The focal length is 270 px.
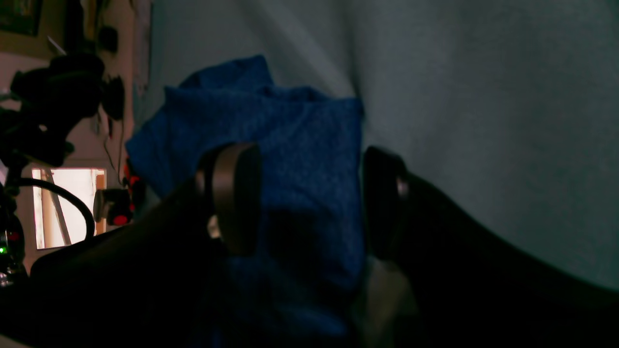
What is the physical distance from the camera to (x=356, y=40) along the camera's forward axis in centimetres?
13.1

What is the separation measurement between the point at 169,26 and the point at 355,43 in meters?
0.30

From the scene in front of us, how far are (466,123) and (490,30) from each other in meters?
0.03

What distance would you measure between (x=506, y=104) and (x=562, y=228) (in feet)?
0.14

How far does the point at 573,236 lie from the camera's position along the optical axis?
0.08 metres

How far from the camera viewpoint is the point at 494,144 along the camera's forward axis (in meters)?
0.09

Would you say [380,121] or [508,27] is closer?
[508,27]

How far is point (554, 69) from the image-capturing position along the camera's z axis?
0.261ft

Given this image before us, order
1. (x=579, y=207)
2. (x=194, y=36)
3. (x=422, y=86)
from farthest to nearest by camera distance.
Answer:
(x=194, y=36), (x=422, y=86), (x=579, y=207)

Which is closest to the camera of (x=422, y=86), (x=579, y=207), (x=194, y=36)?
(x=579, y=207)

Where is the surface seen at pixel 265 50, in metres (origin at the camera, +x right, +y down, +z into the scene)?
(-0.032, -0.088, 0.188)

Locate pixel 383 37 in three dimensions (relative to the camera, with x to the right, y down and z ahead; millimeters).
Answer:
(33, -62, 121)

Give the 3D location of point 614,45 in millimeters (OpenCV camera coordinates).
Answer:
(83, -35, 70)

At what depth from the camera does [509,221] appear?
0.293ft

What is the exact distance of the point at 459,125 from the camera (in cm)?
10.0

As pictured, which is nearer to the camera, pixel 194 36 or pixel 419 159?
pixel 419 159

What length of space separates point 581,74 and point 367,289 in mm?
101

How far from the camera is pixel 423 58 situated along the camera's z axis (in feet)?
0.35

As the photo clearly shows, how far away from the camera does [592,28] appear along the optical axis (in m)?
0.07

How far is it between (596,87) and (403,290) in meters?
0.09

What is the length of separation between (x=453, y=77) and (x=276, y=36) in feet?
0.41

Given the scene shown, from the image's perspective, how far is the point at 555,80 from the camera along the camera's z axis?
0.261ft

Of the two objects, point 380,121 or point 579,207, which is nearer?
point 579,207
